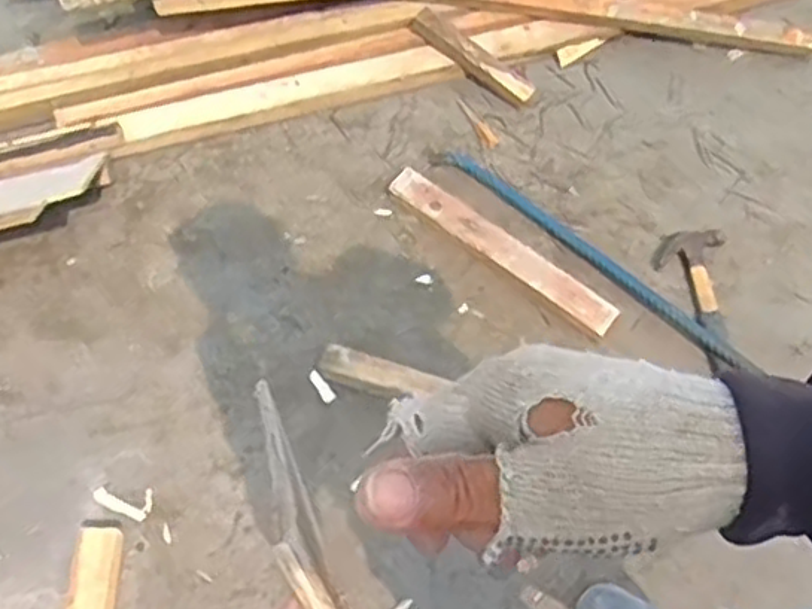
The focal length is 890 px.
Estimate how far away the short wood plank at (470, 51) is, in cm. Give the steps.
Opposite edges: (416, 16), (529, 102)
Real span ≈ 26.9 cm
Apparent span = √((529 - 416)² + (102 - 16)²) = 142 px
Depth = focal length × real span / apparent span = 890 × 26.9 / 142 = 168.6 cm
